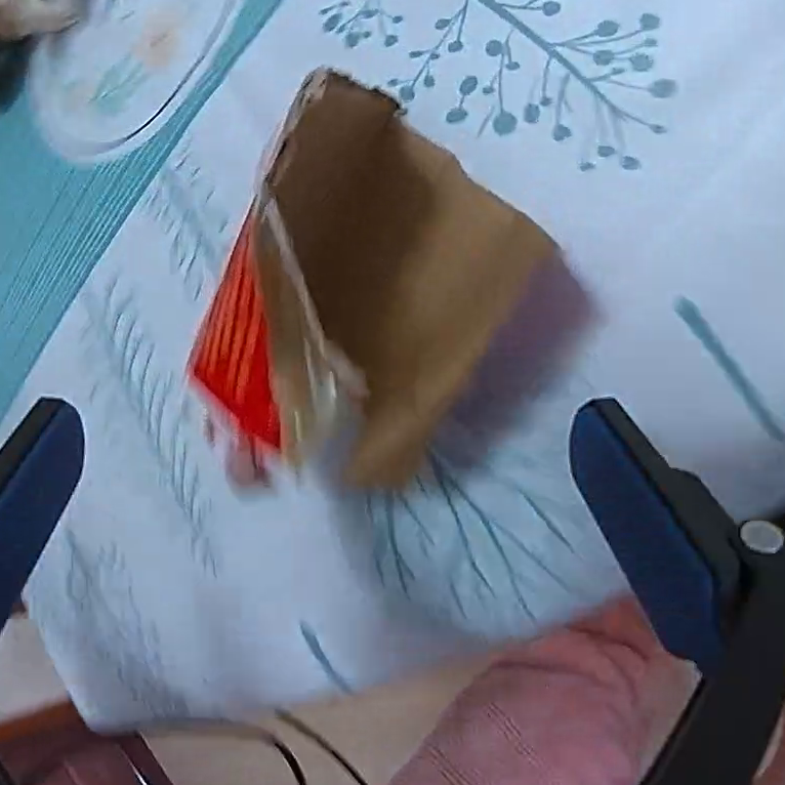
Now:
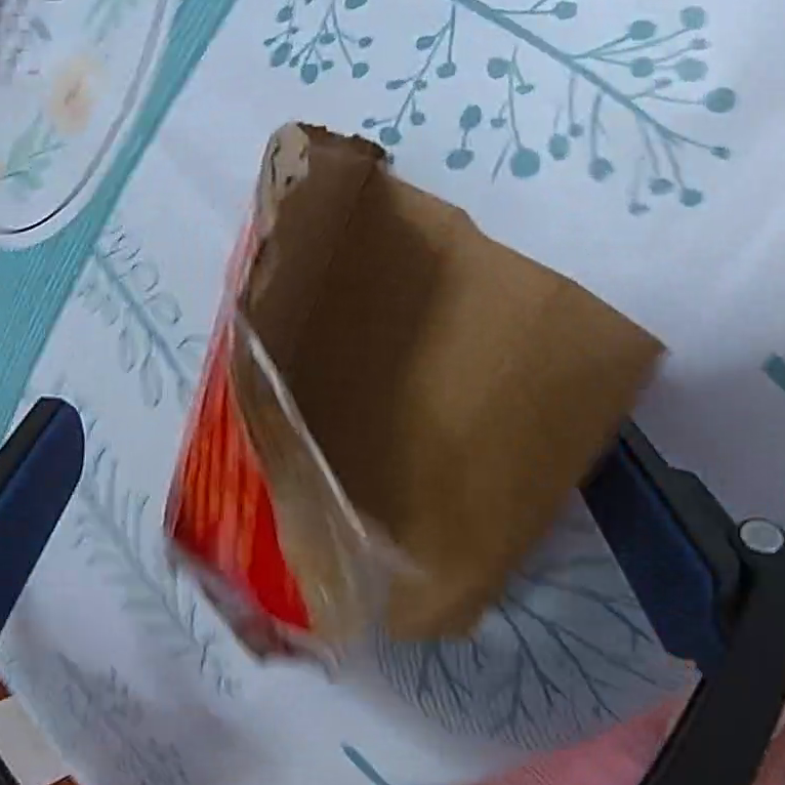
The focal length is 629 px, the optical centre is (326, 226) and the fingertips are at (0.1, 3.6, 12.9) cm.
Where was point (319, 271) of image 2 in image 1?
[333, 177]
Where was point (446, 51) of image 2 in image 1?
[457, 32]
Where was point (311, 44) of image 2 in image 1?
[356, 17]
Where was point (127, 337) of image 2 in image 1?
[179, 242]
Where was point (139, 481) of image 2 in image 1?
[169, 365]
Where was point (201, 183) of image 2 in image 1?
[258, 117]
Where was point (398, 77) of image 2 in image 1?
[418, 48]
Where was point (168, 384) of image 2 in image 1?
[207, 281]
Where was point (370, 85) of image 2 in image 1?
[397, 53]
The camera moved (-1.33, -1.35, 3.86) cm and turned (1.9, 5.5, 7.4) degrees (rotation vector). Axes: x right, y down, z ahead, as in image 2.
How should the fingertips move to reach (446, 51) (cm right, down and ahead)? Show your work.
Same point in image 1: (457, 32)
Lens distortion: small
Without the rotation = (457, 32) rotated by (-1.9, -5.5, -7.4) degrees = (370, 46)
Shift in x = 370 − 446 = -76 px
Pixels from centre = 370 − 326 = 44 px
Depth = (focal length × move right − pixels from centre × move ahead) / shift = (629 × (-1.33) − 44 × 3.86) / (-76) = (-836.57 − 169.84) / (-76) = -1006.41 / (-76) = 13.2 cm
Right of the camera = (x − centre x) × depth / focal length = (446 − 326) × 13.2 / 629 = 2.5 cm
Down from the camera = (y − centre y) × depth / focal length = (51 − 226) × 13.2 / 629 = -3.7 cm
From the fingertips = (right, down, depth) − fingertips = (2.5, -3.7, 13.2) − (0.1, 3.6, 12.9) = (2.4, -7.3, 0.3) cm
Between the fingers? no
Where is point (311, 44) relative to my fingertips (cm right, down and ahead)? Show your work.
Same point in image 1: (356, 17)
Lens distortion: small
Without the rotation = (356, 17) rotated by (-1.9, -5.5, -7.4) degrees = (270, 41)
Shift in x = 270 − 311 = -41 px
Pixels from centre = 270 − 326 = -56 px
Depth = (focal length × move right − pixels from centre × move ahead) / shift = (629 × (-1.33) − (-56) × 3.86) / (-41) = (-836.57 − (-216.16)) / (-41) = -620.41 / (-41) = 15.1 cm
Right of the camera = (x − centre x) × depth / focal length = (311 − 326) × 15.1 / 629 = -0.4 cm
Down from the camera = (y − centre y) × depth / focal length = (44 − 226) × 15.1 / 629 = -4.4 cm
From the fingertips = (right, down, depth) − fingertips = (-0.4, -4.4, 15.1) − (0.1, 3.6, 12.9) = (-0.5, -8.0, 2.2) cm
Between the fingers? no
